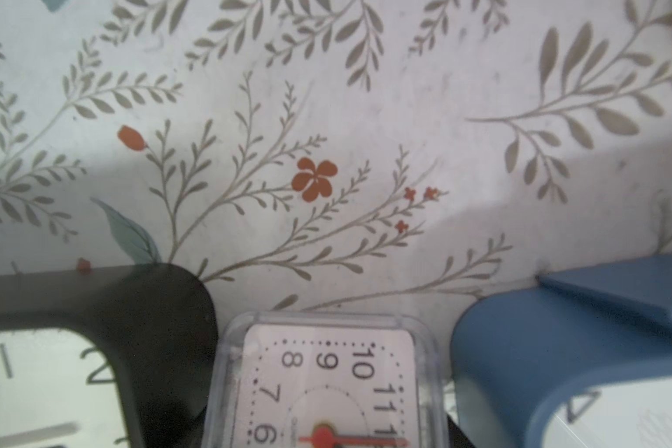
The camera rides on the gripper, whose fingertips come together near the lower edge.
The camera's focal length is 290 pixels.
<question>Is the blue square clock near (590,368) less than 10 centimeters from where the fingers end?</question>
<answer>yes</answer>
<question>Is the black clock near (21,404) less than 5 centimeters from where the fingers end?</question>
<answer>no</answer>
